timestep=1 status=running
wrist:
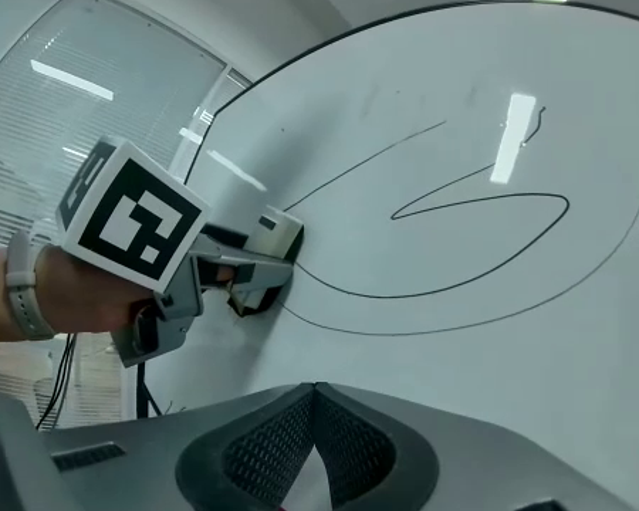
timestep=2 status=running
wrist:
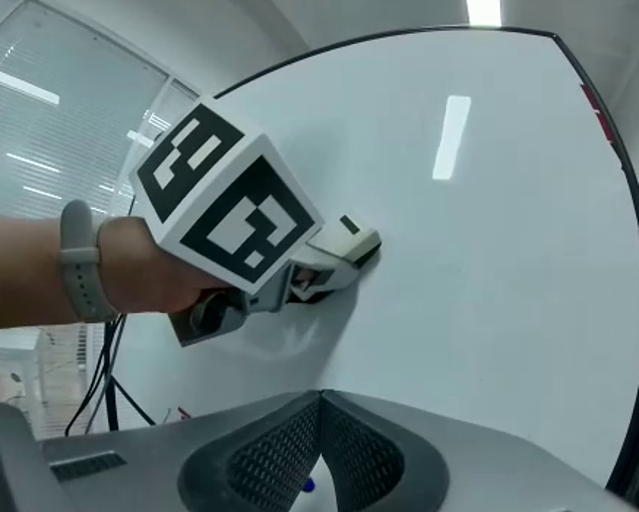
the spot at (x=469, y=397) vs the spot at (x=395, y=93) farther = spot at (x=395, y=93)
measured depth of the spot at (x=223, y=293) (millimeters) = 164
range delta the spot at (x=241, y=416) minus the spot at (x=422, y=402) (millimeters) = -117
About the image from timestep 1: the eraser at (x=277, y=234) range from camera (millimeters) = 224
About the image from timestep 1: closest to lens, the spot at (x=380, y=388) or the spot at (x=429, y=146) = spot at (x=380, y=388)
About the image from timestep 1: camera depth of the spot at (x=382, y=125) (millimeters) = 226
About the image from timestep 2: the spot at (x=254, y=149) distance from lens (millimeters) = 80
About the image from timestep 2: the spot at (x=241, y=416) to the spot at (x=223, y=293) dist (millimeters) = 106
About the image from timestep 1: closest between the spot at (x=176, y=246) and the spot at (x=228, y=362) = spot at (x=176, y=246)
